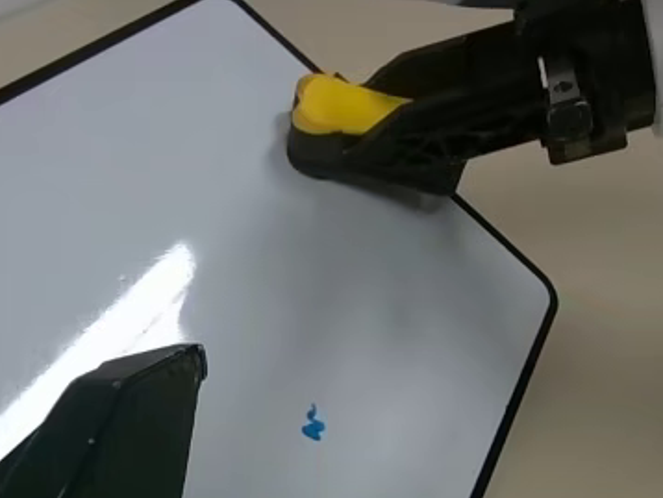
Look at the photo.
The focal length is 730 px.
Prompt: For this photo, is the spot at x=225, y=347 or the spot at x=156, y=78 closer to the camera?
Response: The spot at x=225, y=347

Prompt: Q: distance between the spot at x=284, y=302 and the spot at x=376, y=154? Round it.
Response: Roughly 0.07 m

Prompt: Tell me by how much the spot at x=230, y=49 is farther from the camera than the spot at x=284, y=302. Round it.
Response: Roughly 0.05 m

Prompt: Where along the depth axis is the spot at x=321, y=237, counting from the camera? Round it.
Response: Roughly 0.27 m

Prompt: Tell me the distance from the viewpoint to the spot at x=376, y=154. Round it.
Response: Roughly 0.27 m

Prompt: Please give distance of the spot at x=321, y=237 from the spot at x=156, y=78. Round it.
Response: Roughly 0.08 m

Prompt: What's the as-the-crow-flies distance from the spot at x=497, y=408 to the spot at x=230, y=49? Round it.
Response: Roughly 0.18 m

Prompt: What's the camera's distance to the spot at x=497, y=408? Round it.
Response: Roughly 0.28 m

